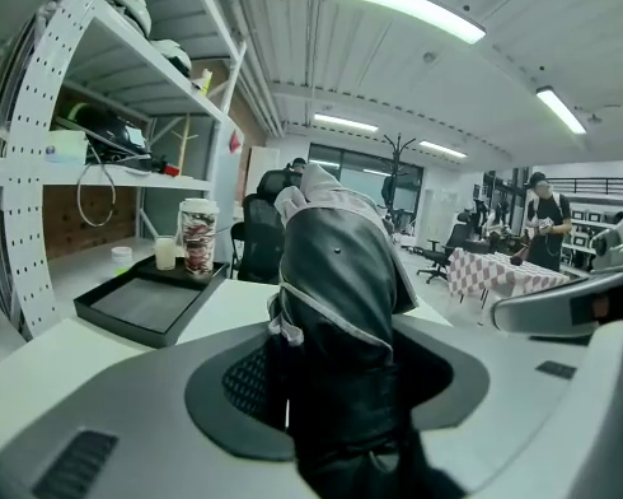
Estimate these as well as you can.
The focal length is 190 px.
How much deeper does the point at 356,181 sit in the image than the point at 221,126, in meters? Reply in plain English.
The range offset of the point at 356,181 beyond the point at 221,126 is 3.48 m.
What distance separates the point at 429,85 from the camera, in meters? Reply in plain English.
The point at 429,85 appears at a camera distance of 1.81 m.
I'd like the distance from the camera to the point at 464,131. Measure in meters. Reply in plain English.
The point at 464,131 lies at roughly 2.68 m from the camera.
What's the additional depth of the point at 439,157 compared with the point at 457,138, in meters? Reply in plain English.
The difference in camera distance, the point at 439,157 minus the point at 457,138, is 1.20 m.
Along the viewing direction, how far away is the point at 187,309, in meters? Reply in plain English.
The point at 187,309 lies at roughly 0.33 m from the camera.
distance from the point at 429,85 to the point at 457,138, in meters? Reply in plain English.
The Euclidean distance from the point at 429,85 to the point at 457,138 measures 1.63 m.
